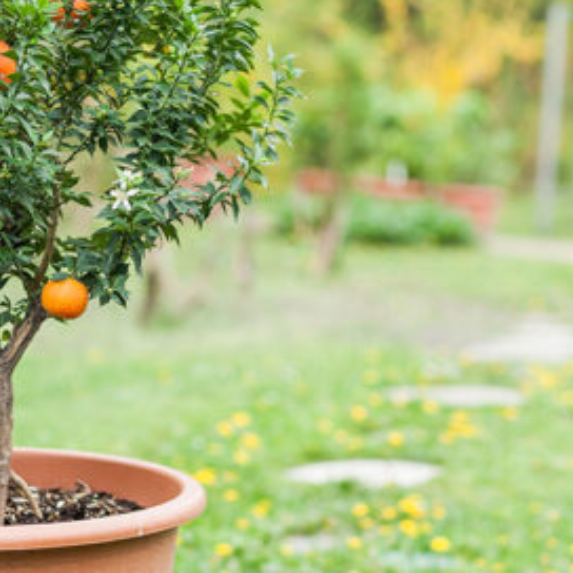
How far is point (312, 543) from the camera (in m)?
3.73
